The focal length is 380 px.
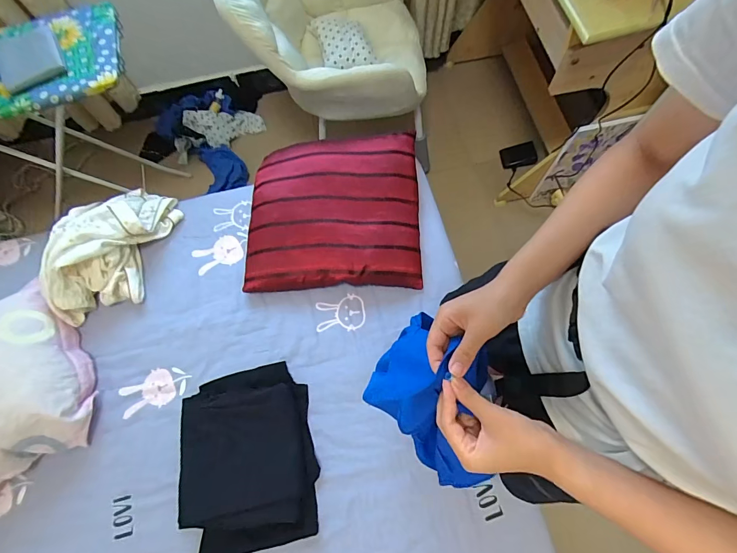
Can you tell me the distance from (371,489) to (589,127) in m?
1.137

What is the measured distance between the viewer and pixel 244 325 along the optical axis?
0.911 meters

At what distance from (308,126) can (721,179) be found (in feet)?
5.508

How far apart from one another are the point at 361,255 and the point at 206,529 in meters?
0.631

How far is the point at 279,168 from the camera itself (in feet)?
3.215

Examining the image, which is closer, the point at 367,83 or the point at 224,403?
the point at 224,403

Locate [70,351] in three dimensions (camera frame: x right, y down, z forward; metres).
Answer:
(-0.683, 0.173, 0.868)

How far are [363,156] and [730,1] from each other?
2.597 ft

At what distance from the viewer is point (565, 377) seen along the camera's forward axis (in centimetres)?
37.8

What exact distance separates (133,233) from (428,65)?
137.3cm

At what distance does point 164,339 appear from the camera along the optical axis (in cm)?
90.7

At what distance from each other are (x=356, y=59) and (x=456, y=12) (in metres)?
0.626

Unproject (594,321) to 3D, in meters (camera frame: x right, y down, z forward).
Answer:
(0.202, 0.040, 0.338)

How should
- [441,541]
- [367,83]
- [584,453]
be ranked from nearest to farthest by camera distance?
1. [584,453]
2. [441,541]
3. [367,83]

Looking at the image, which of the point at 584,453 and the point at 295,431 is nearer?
the point at 584,453

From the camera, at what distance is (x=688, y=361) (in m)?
0.228

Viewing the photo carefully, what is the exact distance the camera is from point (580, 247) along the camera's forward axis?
0.382 meters

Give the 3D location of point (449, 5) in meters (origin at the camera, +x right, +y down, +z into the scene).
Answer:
(0.300, -1.007, 1.408)

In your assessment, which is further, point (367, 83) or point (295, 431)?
point (367, 83)

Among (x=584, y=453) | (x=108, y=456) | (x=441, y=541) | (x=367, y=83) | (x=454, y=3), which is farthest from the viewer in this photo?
(x=454, y=3)

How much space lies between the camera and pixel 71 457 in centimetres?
82.0

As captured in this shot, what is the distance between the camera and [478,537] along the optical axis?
74.1 centimetres

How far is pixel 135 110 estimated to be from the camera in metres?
1.529
